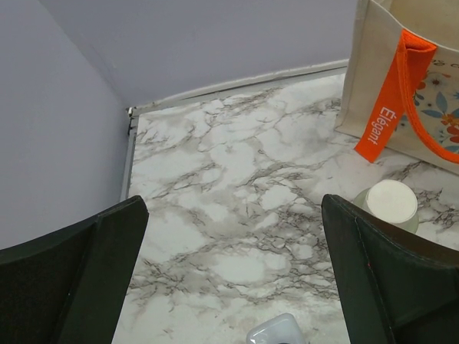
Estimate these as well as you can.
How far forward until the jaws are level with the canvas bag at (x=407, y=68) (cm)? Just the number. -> 20.3
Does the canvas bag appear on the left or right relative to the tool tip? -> right
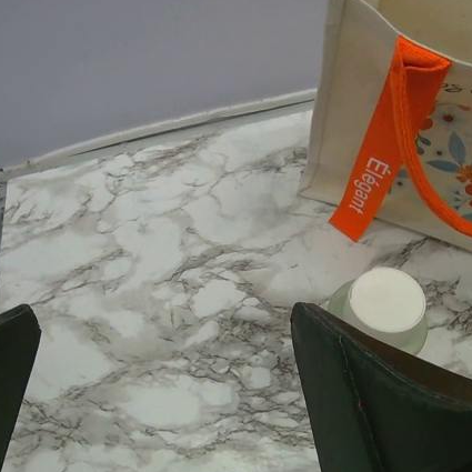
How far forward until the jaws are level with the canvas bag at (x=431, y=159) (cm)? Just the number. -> 25.7
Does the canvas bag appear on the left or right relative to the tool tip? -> right
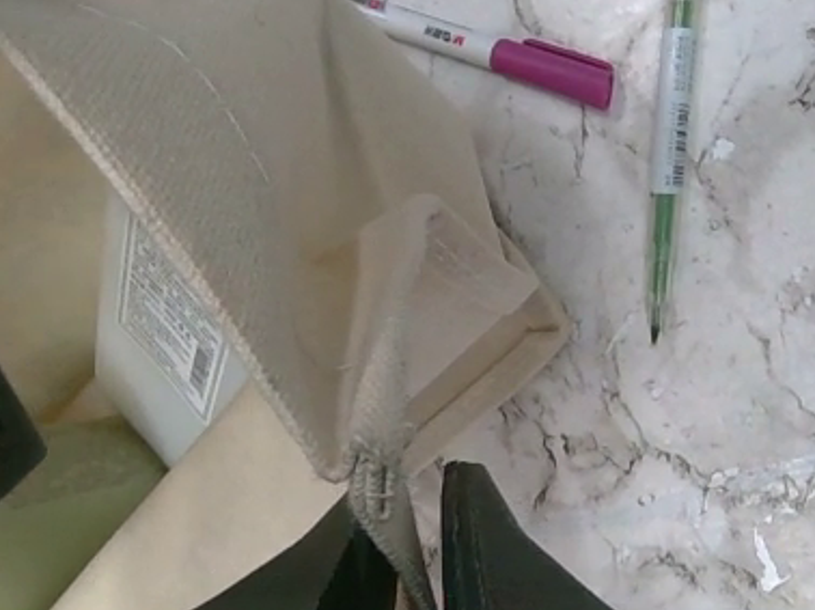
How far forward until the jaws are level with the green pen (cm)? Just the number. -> 15.6
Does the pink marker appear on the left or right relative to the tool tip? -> right
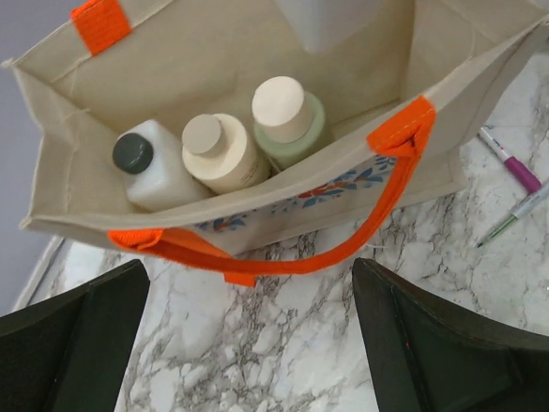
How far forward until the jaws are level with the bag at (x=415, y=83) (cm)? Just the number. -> 20.5
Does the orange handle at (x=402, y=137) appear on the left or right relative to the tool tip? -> right
